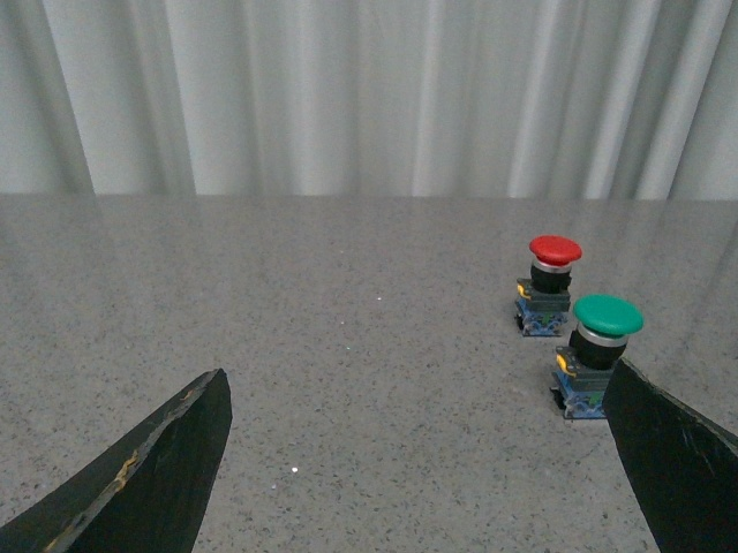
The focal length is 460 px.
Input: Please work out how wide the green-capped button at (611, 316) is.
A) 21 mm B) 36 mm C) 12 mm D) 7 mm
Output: B
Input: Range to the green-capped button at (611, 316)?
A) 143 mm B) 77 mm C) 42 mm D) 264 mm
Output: D
